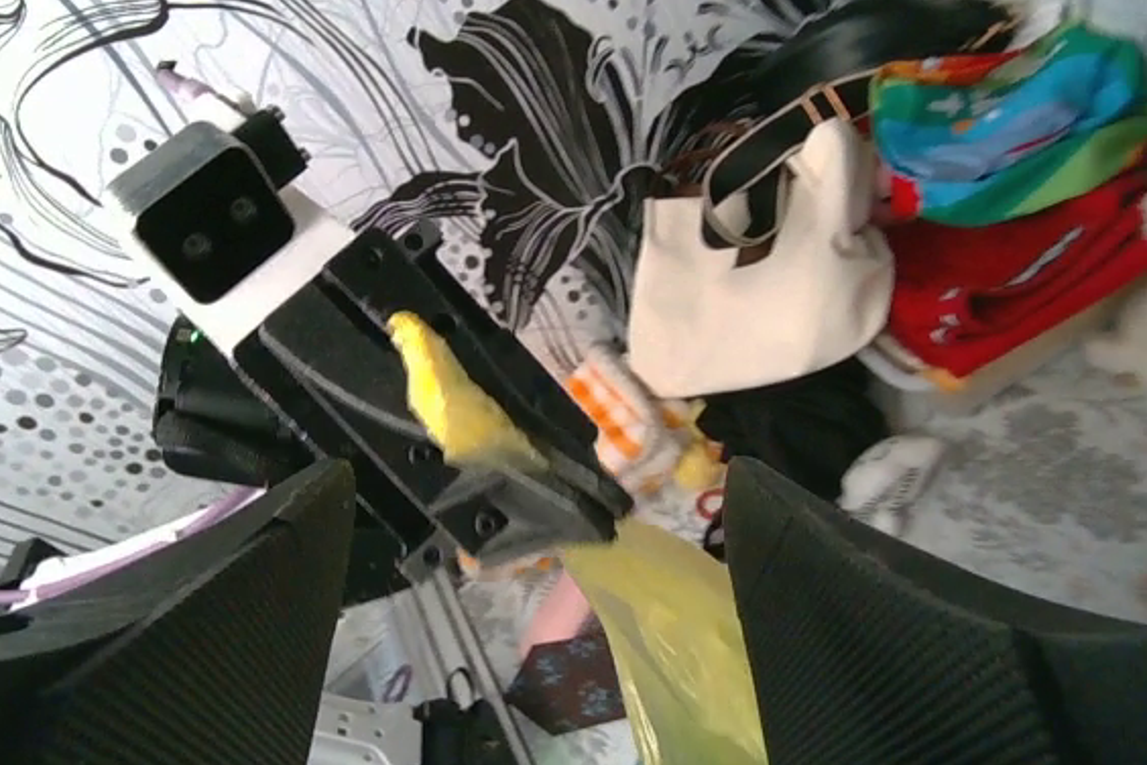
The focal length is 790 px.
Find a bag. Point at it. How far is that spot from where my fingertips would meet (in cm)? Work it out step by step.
Where the fingertips would meet: pixel (535, 471), depth ≈ 14.9 cm
Bag: pixel (716, 326), depth ≈ 77.5 cm
Forward = object depth - fingertip depth = 77.5 - 14.9 = 62.6 cm
Right of the fingertips ≈ 17.7 cm
Down from the fingertips ≈ -6.4 cm
Total distance = sqrt(forward^2 + right^2 + down^2) = sqrt(62.6^2 + 17.7^2 + (-6.4)^2) = 65.4 cm
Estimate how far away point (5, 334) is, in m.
0.660
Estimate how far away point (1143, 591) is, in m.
0.548
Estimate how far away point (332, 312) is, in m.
0.236
